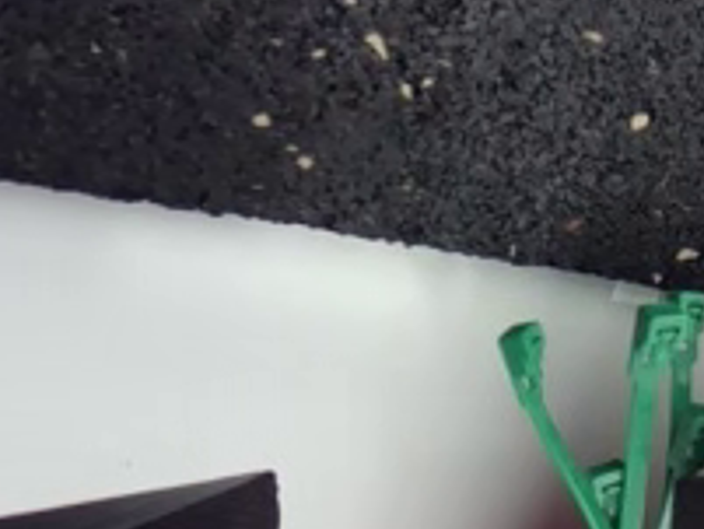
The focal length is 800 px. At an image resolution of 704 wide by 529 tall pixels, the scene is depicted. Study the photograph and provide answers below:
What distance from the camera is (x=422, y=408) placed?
204 mm

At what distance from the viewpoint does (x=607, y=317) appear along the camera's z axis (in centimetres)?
20.1

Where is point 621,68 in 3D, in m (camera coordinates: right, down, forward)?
(0.061, -0.046, 0.172)

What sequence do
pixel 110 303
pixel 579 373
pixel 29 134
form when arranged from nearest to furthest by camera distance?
pixel 29 134 < pixel 110 303 < pixel 579 373

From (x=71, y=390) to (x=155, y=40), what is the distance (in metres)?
0.087

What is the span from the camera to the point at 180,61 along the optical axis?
0.525 ft

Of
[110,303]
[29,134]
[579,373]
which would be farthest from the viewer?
[579,373]

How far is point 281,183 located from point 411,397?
67mm

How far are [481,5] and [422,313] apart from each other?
0.247 feet

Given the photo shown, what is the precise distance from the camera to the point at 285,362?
19.4cm

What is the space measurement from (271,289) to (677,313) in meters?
0.096

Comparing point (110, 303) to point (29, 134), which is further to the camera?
point (110, 303)

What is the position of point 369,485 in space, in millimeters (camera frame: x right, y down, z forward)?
(4, 59, 209)

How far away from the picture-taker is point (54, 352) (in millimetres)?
184

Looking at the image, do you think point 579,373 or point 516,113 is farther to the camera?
point 579,373

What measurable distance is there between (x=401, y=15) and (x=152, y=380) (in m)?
0.103

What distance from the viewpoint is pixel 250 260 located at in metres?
0.184

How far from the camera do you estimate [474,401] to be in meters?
0.205

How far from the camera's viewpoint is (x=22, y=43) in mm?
154

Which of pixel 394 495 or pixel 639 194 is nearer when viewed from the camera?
pixel 639 194

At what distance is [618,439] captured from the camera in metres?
0.214

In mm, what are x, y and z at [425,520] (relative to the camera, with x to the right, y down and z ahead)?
(19, 72, 216)
